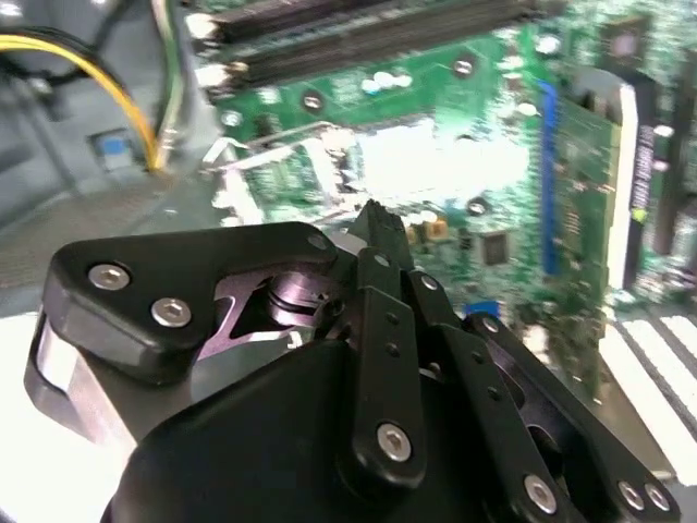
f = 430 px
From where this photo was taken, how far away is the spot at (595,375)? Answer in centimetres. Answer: 21.1
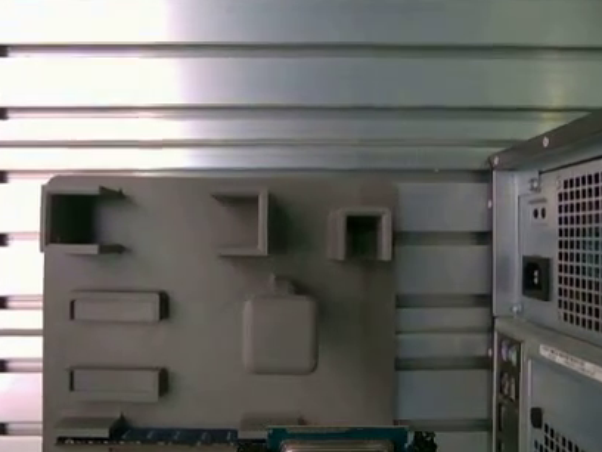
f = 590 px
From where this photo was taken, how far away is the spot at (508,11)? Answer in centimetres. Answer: 37.5
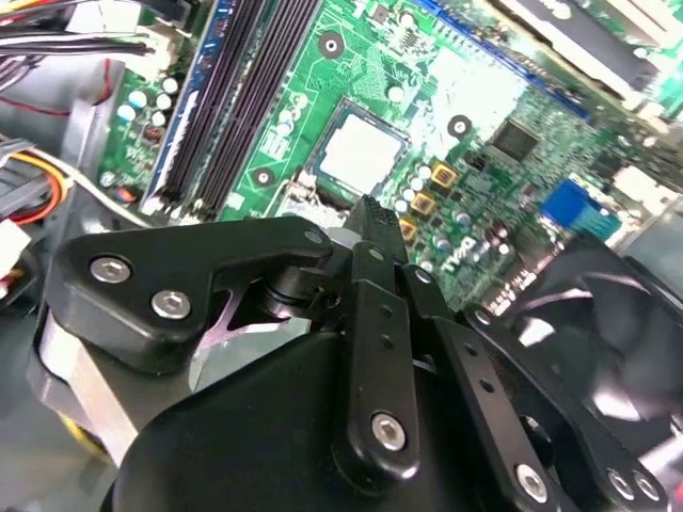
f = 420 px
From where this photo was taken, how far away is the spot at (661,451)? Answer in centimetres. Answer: 12.3
